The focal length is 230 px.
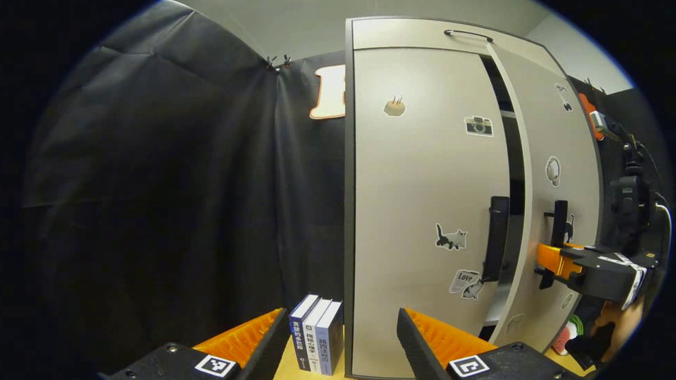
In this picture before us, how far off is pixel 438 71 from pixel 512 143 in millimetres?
193

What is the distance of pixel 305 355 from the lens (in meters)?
0.454

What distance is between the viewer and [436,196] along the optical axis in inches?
12.33

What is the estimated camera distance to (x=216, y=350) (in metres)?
0.067

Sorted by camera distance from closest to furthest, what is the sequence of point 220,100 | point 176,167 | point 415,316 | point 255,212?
point 415,316
point 176,167
point 220,100
point 255,212

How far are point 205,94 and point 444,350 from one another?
2.378 ft

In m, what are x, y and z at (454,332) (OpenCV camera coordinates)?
(0.065, 0.087, 0.084)

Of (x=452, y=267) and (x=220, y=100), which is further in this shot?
(x=220, y=100)

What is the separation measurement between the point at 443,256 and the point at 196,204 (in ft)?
1.890

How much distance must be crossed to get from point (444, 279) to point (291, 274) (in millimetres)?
690

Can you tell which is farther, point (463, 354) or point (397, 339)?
point (397, 339)

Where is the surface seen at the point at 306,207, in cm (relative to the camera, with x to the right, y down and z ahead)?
(-12.0, 7.3, 83.2)

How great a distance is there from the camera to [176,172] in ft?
1.409

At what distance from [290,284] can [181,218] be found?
1.894ft

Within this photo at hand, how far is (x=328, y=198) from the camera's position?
0.816 meters

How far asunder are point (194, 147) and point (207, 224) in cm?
23.8

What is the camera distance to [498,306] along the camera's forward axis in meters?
0.273

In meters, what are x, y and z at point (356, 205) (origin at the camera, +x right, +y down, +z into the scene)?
(0.029, 0.028, 0.343)

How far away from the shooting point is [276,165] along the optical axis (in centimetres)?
86.9

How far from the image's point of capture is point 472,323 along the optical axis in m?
0.278

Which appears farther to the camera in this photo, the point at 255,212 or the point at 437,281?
the point at 255,212

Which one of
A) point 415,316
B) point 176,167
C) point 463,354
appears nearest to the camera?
point 463,354

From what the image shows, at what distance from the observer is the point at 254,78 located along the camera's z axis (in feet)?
2.360
